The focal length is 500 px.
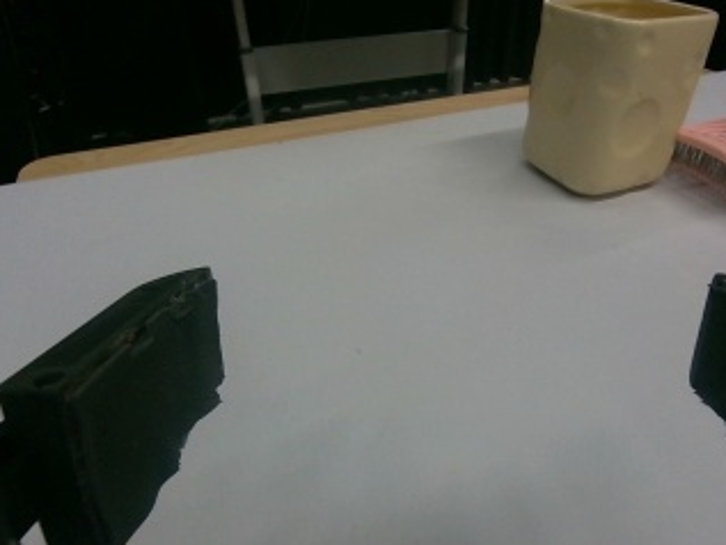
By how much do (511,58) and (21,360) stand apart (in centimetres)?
248.5

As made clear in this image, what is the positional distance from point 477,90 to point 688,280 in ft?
7.620

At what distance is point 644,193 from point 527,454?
23.6 cm

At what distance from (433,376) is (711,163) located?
276 millimetres

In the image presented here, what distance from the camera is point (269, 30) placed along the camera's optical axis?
1783 mm

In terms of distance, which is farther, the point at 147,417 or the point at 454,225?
the point at 454,225

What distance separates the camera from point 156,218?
0.324 m

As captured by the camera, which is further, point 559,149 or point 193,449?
point 559,149

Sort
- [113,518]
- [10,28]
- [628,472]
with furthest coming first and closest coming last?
1. [10,28]
2. [628,472]
3. [113,518]

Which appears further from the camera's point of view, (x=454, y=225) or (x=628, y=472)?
(x=454, y=225)

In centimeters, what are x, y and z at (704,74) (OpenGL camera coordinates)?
(39.5, 23.0, -53.8)

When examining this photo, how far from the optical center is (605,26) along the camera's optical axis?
0.262 m

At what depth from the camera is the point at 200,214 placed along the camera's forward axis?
32.7 centimetres

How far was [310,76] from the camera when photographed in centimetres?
169.3

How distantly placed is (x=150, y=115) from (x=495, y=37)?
5.004ft

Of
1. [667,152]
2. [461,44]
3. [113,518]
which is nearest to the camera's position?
[113,518]

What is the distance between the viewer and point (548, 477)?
0.559ft

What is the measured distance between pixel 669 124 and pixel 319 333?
0.255 metres

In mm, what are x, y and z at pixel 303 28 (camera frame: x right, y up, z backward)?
(-210, 878, -1814)

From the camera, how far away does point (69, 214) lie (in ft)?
1.092

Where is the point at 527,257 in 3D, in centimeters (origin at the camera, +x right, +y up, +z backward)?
(9.4, 0.8, -27.5)

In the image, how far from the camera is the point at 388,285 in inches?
10.27

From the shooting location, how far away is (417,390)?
205 mm
